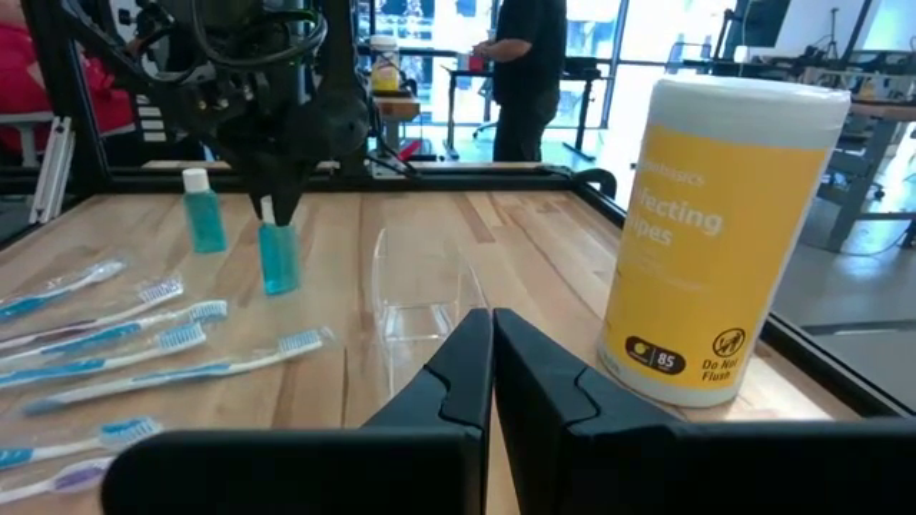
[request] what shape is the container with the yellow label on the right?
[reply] it's a cylinder.
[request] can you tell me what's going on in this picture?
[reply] a black gripper is over a wooden table with wrapped toothbrushes, small bottles of blue-green liquid, a clear plastic holder and a tub of wipes, while another robot arm holds one of the bottles and a person stands in the background.
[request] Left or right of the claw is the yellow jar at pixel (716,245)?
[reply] My answer: right.
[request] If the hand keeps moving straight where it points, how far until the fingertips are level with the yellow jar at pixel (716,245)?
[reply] 162 mm along the approach axis.
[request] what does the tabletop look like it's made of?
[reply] it looks like it's made of wood.
